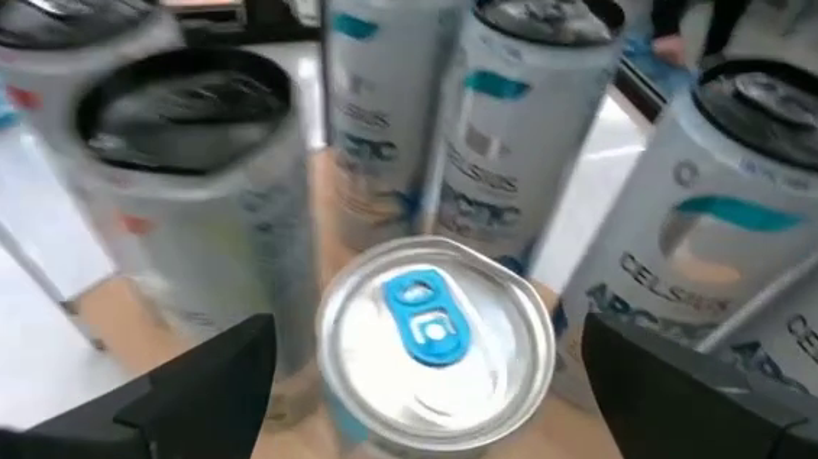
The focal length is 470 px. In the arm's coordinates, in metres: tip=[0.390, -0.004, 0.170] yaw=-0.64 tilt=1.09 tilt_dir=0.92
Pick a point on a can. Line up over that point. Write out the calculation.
Can: pixel (437, 339)
Spot straight below the gripper: (434, 337)
Offset right in the image ≈ 0.000 m
Offset up in the image ≈ -0.005 m
Image right, in the arm's axes = (cos(yaw), sin(yaw)) = (cos(-0.64), sin(-0.64)) = (0.802, -0.597)
Image up, in the arm's axes = (-sin(yaw), cos(yaw)) = (0.597, 0.802)
Move = offset right * image right + offset up * image up = 0.000 * (0.802, -0.597) + (-0.005) * (0.597, 0.802) = (-0.003, -0.004) m
New position = tip + move = (0.390, -0.004) + (-0.003, -0.004) = (0.387, -0.008) m
Length of the move = sqrt((-0.003)^2 + (-0.004)^2) = 0.005 m
Lined up before the move (within 0.02 m)? 0.005 < 0.02, so yes
